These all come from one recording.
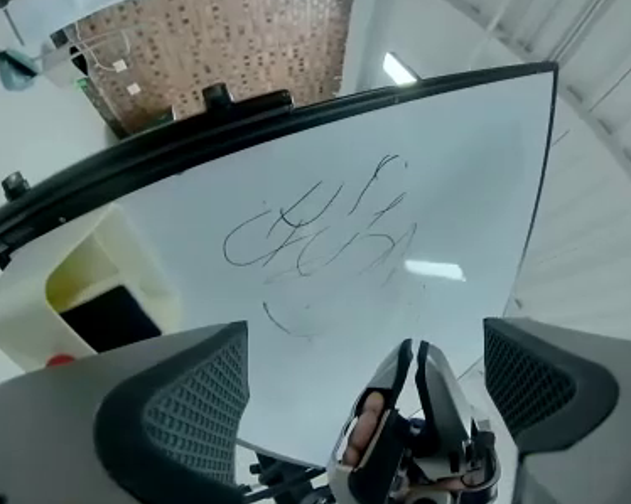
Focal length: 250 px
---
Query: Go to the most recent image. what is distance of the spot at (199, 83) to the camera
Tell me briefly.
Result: The depth is 1.962 metres.
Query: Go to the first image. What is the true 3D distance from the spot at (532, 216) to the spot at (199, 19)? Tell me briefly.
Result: 2.418 metres or so.
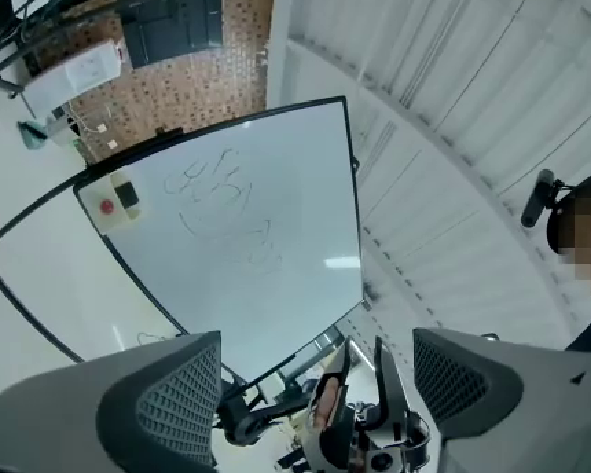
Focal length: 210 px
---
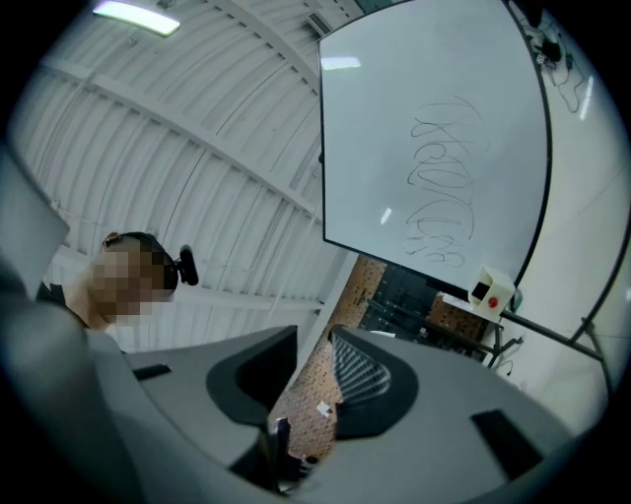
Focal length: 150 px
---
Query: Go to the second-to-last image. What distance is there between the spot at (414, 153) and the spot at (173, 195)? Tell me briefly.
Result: Just about 1.963 metres.
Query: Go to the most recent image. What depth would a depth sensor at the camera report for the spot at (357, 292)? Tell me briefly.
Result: Maybe 2.733 metres.
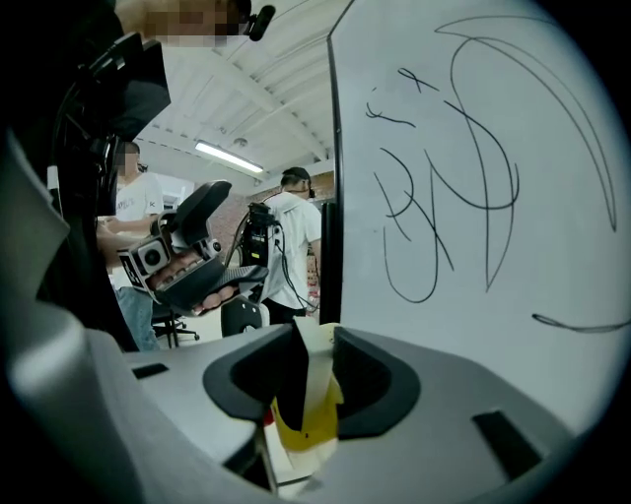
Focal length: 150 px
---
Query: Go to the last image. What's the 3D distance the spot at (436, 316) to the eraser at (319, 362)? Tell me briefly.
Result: Straight line: 0.086 metres.
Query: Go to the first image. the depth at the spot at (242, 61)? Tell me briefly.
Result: That's 1.926 metres.
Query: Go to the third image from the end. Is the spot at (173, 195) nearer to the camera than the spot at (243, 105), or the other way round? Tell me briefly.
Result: the spot at (173, 195)
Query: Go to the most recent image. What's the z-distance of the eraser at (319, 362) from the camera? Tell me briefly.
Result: Roughly 0.087 metres.
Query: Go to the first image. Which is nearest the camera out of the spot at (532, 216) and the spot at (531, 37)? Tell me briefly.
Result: It looks like the spot at (532, 216) is nearer.
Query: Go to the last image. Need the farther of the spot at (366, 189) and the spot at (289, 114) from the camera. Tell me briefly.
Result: The spot at (289, 114), it's more distant.
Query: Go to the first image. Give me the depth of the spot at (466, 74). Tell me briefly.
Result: About 0.236 metres from the camera.
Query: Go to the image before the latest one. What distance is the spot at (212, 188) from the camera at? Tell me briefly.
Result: Maybe 1.316 metres.
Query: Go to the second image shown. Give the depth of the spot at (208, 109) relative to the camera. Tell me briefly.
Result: 2.344 metres or so.
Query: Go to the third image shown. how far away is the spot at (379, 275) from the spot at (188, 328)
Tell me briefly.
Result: Close to 3.074 metres.
